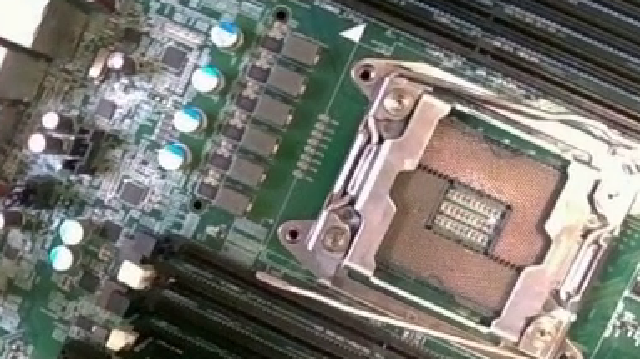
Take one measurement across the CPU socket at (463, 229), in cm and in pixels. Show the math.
Actual span: about 7.5 cm
Endpoints: (426, 327), (515, 99)
Apparent span = sqrt((515 - 426)^2 + (327 - 99)^2) = 245 px
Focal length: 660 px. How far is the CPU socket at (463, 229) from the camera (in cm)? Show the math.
Depth = focal length * actual span / apparent span = 660 * 7.5 / 245 = 20.2 cm
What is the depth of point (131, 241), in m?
0.214
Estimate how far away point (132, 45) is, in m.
0.214
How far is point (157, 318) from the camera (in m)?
0.213
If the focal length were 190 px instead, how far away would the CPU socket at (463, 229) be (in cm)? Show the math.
Depth = focal length * actual span / apparent span = 190 * 7.5 / 245 = 5.8 cm
